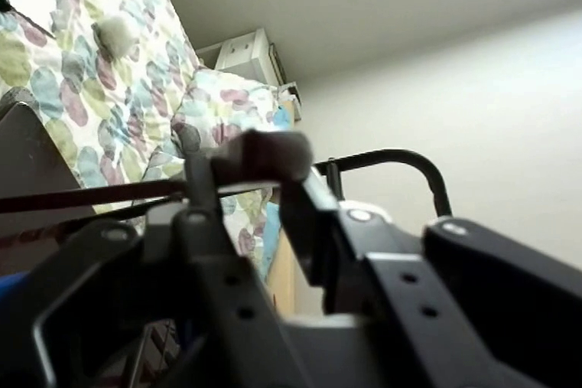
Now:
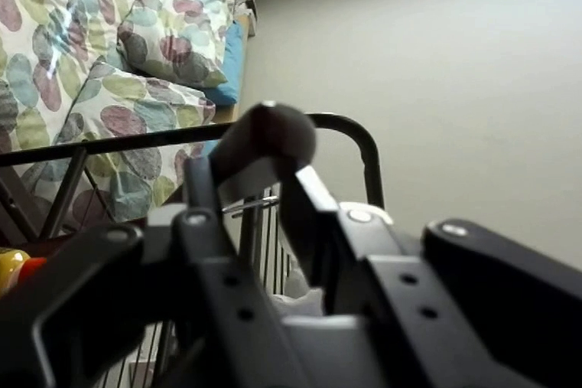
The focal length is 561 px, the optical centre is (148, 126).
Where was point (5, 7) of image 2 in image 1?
[73, 105]
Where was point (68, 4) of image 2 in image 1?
[126, 101]
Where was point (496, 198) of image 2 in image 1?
[578, 262]
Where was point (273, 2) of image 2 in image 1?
[315, 87]
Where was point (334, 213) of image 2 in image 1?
on the gripper
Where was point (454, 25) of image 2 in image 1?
[502, 94]
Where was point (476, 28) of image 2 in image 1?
[525, 95]
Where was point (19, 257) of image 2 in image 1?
hidden
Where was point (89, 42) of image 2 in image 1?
[146, 134]
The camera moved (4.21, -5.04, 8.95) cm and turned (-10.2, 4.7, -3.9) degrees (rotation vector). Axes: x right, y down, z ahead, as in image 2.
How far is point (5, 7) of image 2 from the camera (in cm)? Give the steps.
Same point in image 1: (73, 105)
Lens distortion: small
With the camera's turn undone = (73, 105) rotated by (10.2, -4.7, 3.9) degrees = (28, -5)
Disparity in x = 28 - 5 = 23 px
Pixels from centre = 28 - 148 = -120 px
Depth = (focal length * move right - pixels from centre * move ahead) / disparity = (561 * 4.21 - (-120) * 8.95) / 23 = (2361.81 - (-1074)) / 23 = 3435.81 / 23 = 149.4 cm
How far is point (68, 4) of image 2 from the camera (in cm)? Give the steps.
Same point in image 1: (126, 101)
Lens distortion: small
With the camera's turn undone = (126, 101) rotated by (10.2, -4.7, 3.9) degrees = (84, -5)
Disparity in x = 84 - 68 = 16 px
Pixels from centre = 84 - 148 = -64 px
Depth = (focal length * move right - pixels from centre * move ahead) / disparity = (561 * 4.21 - (-64) * 8.95) / 16 = (2361.81 - (-572.8)) / 16 = 2934.61 / 16 = 183.4 cm
